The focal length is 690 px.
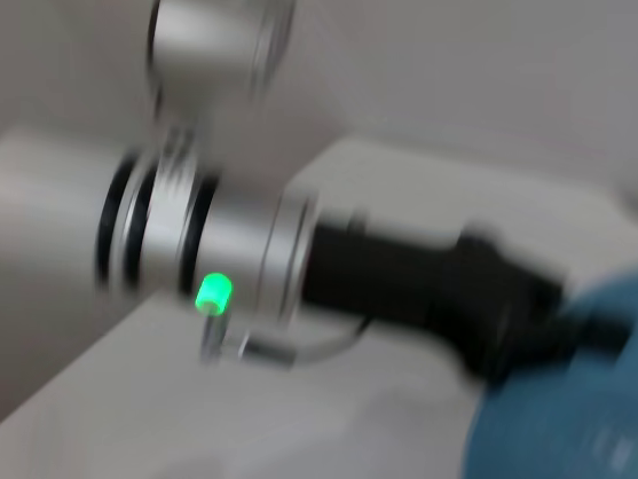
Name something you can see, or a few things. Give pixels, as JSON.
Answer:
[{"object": "bowl", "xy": [579, 429]}]

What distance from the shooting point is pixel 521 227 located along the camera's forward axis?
0.55 m

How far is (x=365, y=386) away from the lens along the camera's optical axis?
509mm

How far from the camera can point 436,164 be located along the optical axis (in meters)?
0.66

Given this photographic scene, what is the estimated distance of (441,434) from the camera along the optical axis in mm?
450

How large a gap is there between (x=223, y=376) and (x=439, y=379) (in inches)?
7.84

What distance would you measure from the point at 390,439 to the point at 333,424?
0.159ft

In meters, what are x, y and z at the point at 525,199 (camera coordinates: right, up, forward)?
(0.169, 0.032, 0.570)

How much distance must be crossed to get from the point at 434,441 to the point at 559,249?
17.5cm

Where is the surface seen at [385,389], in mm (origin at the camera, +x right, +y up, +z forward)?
(48, -108, 498)

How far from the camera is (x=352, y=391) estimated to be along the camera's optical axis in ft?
1.68

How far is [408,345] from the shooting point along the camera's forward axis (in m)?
0.52

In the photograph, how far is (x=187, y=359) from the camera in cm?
63.4

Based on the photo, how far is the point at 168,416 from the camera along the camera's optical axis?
589mm

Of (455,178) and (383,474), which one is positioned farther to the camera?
(455,178)

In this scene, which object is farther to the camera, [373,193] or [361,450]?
[373,193]

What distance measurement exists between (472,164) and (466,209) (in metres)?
0.05
